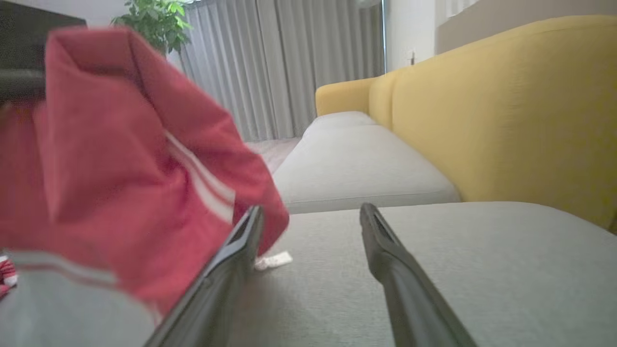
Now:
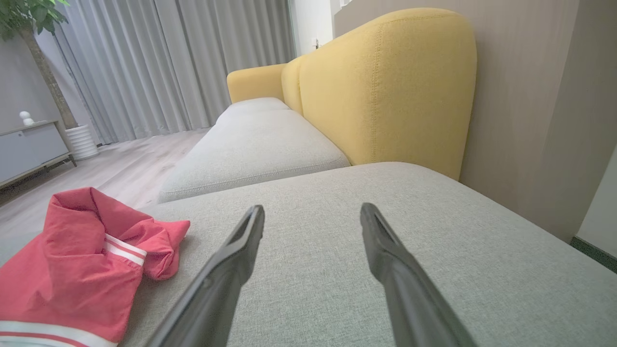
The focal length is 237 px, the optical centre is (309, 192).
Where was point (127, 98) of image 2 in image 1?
[228, 108]
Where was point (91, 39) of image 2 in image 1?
[207, 57]
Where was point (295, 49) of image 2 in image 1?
[385, 63]
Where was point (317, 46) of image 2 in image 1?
[413, 59]
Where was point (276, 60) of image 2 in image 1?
[364, 74]
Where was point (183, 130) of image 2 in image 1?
[271, 139]
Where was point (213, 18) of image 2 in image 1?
[308, 36]
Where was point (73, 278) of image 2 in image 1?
hidden
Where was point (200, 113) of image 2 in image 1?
[287, 123]
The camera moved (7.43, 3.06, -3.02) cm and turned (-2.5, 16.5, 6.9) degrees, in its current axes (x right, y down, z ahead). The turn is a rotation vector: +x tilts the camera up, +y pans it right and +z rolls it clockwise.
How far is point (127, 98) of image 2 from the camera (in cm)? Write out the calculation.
In image 1: (228, 108)
Lens distortion: small
Without the rotation = (228, 108) rotated by (2.5, -16.5, -6.9) degrees = (126, 98)
Parallax in x = 126 − 127 = -1 px, too small to triangulate
Estimated depth ≈ 319.4 cm
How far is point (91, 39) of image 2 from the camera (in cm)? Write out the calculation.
In image 1: (207, 57)
Lens distortion: too large to triangulate
Estimated depth ≈ 280.3 cm
